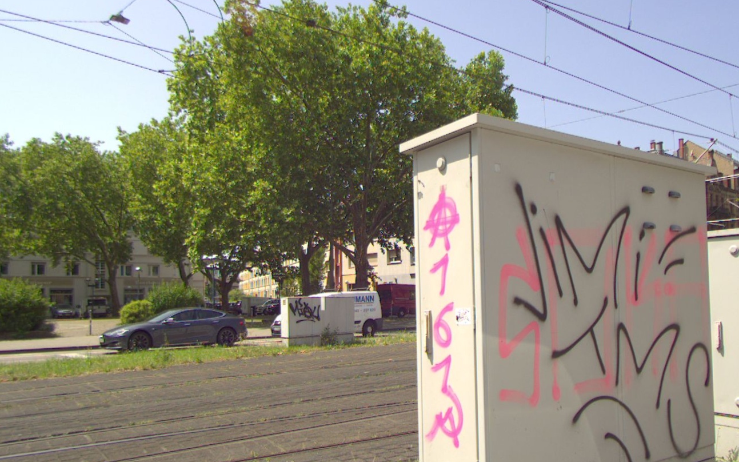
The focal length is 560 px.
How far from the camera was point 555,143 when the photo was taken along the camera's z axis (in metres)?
2.88

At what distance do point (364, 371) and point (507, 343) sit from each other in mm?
7615

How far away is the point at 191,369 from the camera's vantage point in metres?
10.8

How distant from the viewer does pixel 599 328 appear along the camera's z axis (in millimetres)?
2926

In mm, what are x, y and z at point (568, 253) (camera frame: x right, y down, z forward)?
(1023, 108, 2851)

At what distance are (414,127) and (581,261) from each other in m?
1.06

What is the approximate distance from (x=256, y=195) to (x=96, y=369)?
24.1 m

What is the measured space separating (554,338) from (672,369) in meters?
1.07

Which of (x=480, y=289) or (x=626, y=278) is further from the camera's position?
(x=626, y=278)

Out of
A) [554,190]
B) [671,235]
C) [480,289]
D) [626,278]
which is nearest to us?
[480,289]

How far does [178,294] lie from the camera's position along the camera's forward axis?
94.8ft

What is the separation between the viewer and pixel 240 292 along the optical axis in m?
51.2

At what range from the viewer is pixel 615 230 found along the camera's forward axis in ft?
10.1

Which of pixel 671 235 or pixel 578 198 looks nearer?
pixel 578 198

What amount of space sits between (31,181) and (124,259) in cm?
2853

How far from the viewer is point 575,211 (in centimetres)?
290

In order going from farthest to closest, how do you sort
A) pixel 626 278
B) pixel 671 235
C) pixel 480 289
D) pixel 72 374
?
pixel 72 374
pixel 671 235
pixel 626 278
pixel 480 289

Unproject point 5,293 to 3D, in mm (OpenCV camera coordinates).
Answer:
(-15472, 2571, 24288)

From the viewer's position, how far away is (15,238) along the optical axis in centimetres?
5490

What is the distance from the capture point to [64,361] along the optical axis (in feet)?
37.1

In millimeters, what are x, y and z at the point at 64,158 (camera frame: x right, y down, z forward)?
(-26898, -6133, 51159)

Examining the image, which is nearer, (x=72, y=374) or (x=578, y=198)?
(x=578, y=198)

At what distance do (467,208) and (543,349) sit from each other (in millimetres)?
757
